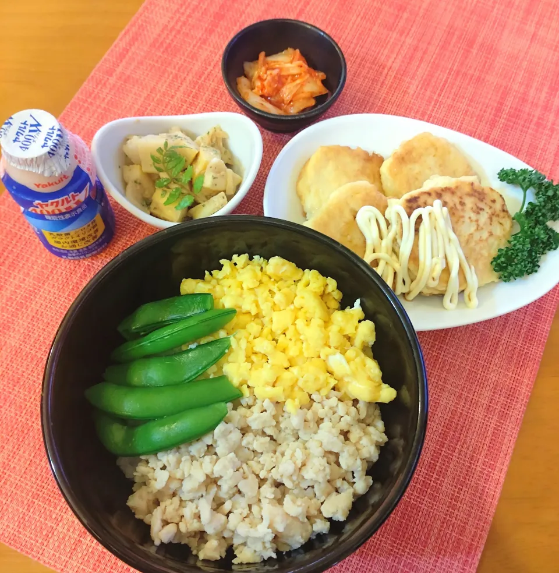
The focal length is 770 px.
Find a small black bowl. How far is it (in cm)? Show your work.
Location: (276, 43)
Edges: (225, 50), (345, 81)
Size in the image = √((345 - 225)² + (81 - 50)²) = 124 px
True size ≈ 7.8 cm
Depth = focal length × true size / size in the image = 770 × 7.8 / 124 = 48.4 cm
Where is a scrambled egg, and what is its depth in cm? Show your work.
Location: (290, 333)
Edges: (186, 279), (392, 399)
Size in the image = √((392 - 186)² + (399 - 279)²) = 238 px
True size ≈ 12.3 cm
Depth = focal length × true size / size in the image = 770 × 12.3 / 238 = 39.8 cm
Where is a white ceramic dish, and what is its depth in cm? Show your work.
Location: (193, 126)
Edges: (94, 159), (261, 144)
Size in the image = √((261 - 94)² + (159 - 144)²) = 168 px
True size ≈ 9.8 cm
Depth = focal length × true size / size in the image = 770 × 9.8 / 168 = 44.9 cm
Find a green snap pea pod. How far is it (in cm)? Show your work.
Location: (160, 397)
Edges: (90, 402), (241, 392)
Size in the image = √((241 - 90)² + (402 - 392)²) = 151 px
True size ≈ 7.4 cm
Depth = focal length × true size / size in the image = 770 × 7.4 / 151 = 37.7 cm
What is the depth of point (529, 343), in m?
0.453
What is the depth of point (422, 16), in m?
0.538
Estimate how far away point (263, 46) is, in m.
0.491
